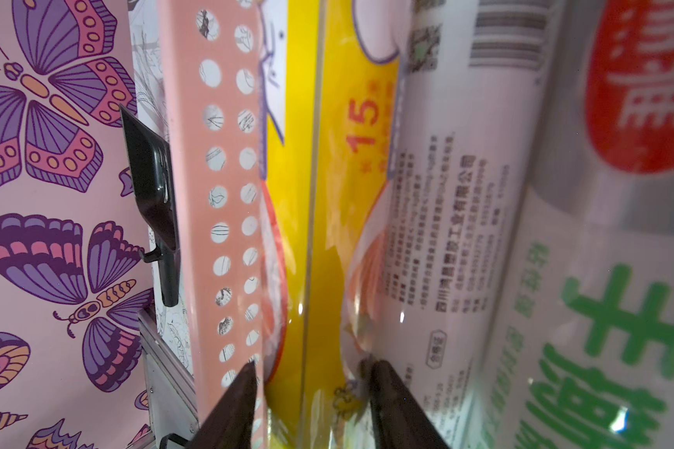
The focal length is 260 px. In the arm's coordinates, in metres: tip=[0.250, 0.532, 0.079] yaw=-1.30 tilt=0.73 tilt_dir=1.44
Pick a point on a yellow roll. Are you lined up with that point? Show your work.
Yellow roll: pixel (304, 241)
Spot straight below the gripper: (317, 378)
Gap right in the picture ≈ 0.009 m (as if seen from straight overhead; perspective puts the point's pixel left of the landing spot)
Gap up in the picture ≈ 0.052 m
Picture right, in the arm's axes = (cos(yaw), sin(yaw)) = (cos(-1.30), sin(-1.30)) = (0.267, -0.964)
Picture up, in the arm's axes = (-sin(yaw), cos(yaw)) = (0.964, 0.267)
Move = gap right × picture right + gap up × picture up = 0.009 × (0.267, -0.964) + 0.052 × (0.964, 0.267) = (0.053, 0.005) m
New position = tip + move = (0.250, 0.532) + (0.053, 0.005) = (0.303, 0.537) m
Distance to move = √(0.053² + 0.005²) = 0.053 m
Lined up (within 0.02 m)? 0.053 ≥ 0.02, so no
